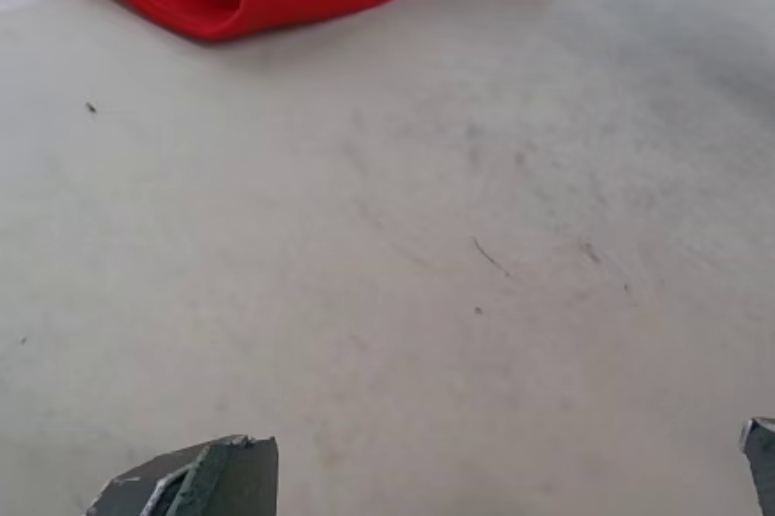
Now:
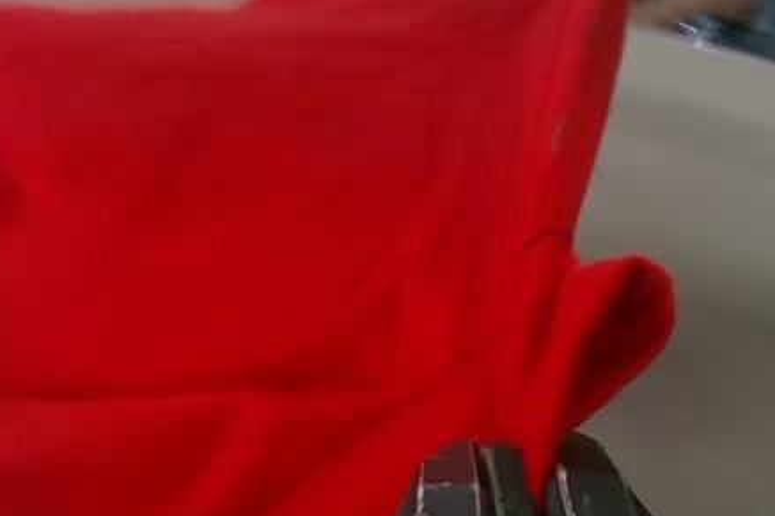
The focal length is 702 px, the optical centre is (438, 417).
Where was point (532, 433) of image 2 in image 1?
moved
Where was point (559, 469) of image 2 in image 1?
on the gripper
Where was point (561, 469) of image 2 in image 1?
on the gripper
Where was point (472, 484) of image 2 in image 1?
on the gripper
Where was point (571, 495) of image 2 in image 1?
on the gripper
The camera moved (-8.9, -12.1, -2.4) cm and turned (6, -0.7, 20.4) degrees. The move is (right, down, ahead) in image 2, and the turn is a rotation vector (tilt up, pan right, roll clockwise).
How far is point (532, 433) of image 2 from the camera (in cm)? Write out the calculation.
Match in image 1: it moved, so can't triangulate
Estimated depth ≈ 7.9 cm
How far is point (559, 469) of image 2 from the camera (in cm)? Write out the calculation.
Match in image 1: it moves with the camera, so can't triangulate
Estimated depth ≈ 7.3 cm
